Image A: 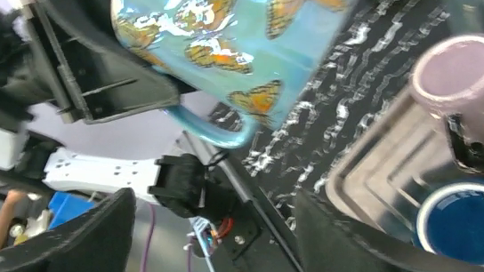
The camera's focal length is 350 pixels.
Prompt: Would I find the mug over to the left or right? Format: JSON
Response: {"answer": "right"}

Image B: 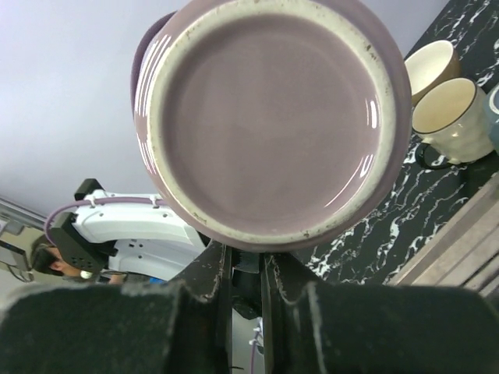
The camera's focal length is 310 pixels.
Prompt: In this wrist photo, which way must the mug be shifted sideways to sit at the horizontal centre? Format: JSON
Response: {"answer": "left"}

